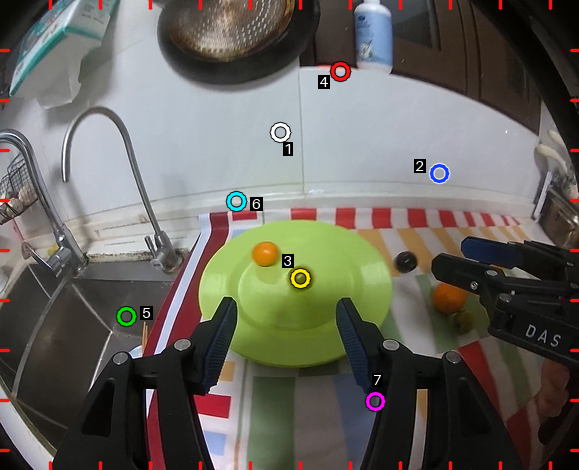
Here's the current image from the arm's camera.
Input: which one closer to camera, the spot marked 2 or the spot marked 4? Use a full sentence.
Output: Between the spot marked 2 and the spot marked 4, the one more in the foreground is the spot marked 4.
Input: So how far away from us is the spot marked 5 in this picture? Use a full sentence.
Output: In this image, the depth of the spot marked 5 is roughly 24.1 centimetres.
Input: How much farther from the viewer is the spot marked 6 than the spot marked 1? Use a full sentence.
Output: The depth offset of the spot marked 6 relative to the spot marked 1 is 4.9 centimetres.
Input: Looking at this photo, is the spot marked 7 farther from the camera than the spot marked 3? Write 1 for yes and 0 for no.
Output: 0
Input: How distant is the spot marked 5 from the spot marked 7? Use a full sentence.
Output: The spot marked 7 and the spot marked 5 sit about 32.4 centimetres from each other.
